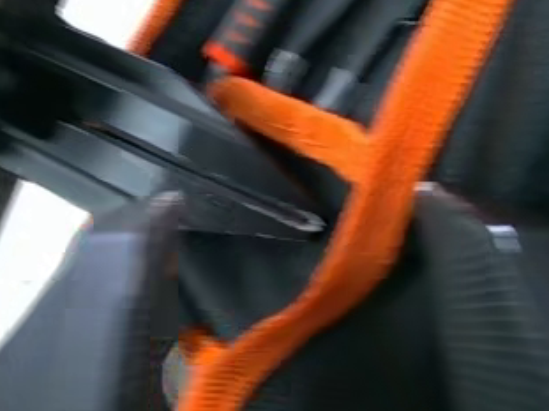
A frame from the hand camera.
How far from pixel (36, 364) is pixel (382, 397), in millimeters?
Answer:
A straight line from pixel (382, 397) to pixel (36, 364) would be 56 mm long.
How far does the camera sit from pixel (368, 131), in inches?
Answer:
The camera sees pixel (368, 131) at a depth of 4.7 in.
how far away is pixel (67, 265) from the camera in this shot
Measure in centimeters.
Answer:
Pixel (67, 265) is at a depth of 7.5 cm.
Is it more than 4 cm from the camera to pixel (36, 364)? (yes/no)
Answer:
yes
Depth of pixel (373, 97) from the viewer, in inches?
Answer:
The estimated depth of pixel (373, 97) from the camera is 4.9 in.
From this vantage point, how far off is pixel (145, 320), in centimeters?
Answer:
From the lens, pixel (145, 320) is about 6.7 cm away.
